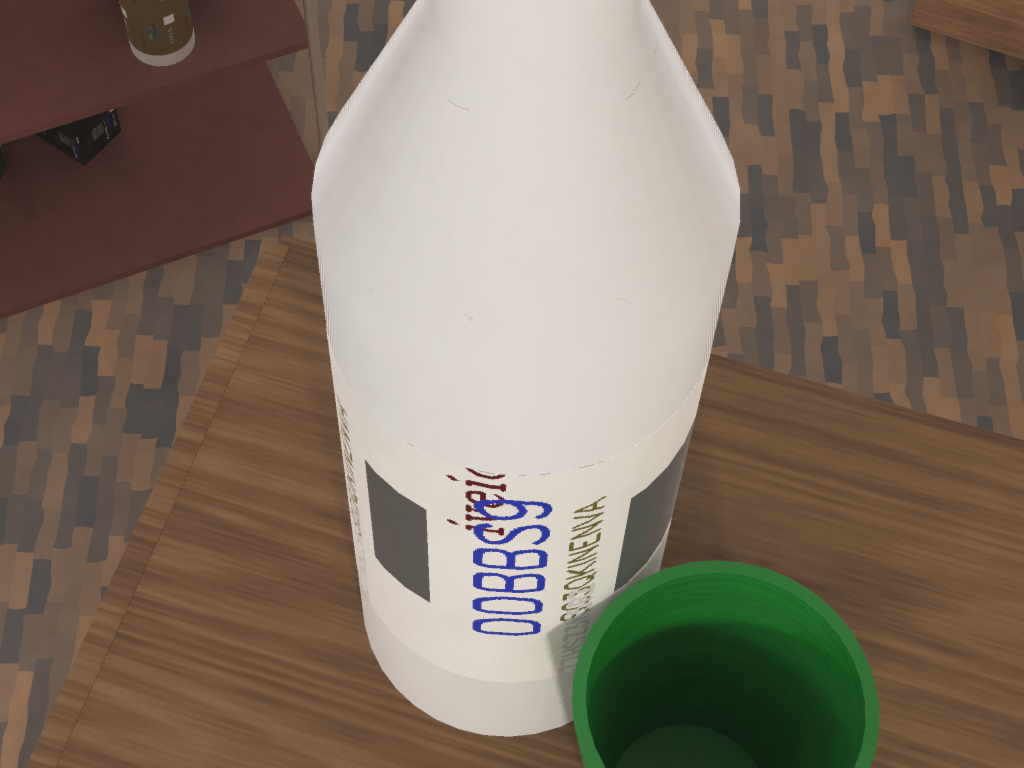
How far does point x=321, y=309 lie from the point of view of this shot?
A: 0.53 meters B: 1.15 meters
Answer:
A
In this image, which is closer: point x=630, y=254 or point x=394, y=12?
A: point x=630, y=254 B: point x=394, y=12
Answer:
A
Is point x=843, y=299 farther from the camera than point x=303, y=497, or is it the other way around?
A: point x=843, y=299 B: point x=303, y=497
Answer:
A
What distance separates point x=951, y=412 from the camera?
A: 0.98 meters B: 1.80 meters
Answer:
B
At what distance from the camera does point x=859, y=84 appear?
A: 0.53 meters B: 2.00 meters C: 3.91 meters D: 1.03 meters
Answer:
B
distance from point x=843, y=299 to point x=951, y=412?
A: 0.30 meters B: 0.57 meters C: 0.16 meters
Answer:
C
